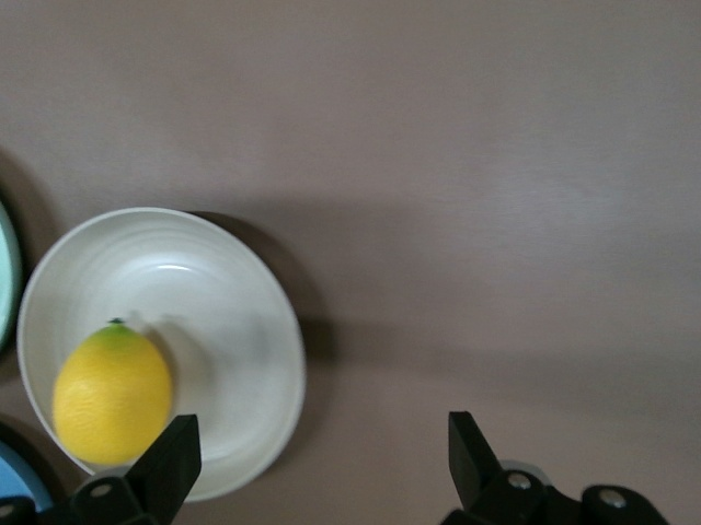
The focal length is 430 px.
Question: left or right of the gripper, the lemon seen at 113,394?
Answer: Left.

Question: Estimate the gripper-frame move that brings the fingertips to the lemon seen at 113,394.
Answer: 12.9 cm left, 2.6 cm down, 8.1 cm forward.

